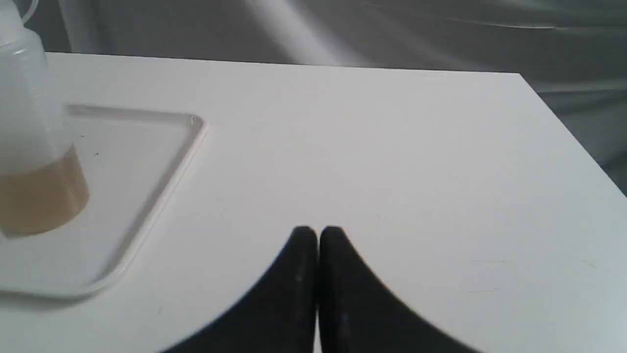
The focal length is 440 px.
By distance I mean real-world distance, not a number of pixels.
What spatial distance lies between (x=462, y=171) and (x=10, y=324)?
1.382ft

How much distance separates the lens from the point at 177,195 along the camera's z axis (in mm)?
406

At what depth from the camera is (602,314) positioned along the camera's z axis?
33.5 centimetres

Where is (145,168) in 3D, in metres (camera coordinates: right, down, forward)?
(-0.168, 0.003, 0.435)

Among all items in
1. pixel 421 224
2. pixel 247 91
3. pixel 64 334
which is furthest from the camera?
pixel 247 91

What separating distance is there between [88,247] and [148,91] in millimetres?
282

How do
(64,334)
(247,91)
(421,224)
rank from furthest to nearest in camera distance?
(247,91) → (421,224) → (64,334)

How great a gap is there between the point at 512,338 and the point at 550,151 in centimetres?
30.3

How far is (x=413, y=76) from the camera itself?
2.296ft

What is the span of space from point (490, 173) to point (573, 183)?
9.1cm

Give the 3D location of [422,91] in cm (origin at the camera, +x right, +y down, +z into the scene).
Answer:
(15.9, -11.1, 65.3)

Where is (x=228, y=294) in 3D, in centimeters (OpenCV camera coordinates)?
(-6.3, 9.3, 31.9)

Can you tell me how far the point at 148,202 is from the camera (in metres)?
0.394

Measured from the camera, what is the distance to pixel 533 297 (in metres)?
0.342

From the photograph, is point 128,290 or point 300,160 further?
point 300,160

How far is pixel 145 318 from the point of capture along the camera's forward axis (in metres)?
0.297

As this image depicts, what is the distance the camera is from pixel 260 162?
18.23 inches

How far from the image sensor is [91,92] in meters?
0.557

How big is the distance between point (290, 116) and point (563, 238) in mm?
326

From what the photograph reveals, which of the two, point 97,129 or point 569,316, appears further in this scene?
point 97,129

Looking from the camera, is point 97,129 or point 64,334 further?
point 97,129

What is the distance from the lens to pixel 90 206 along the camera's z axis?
1.255ft

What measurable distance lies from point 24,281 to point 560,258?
42.5 cm
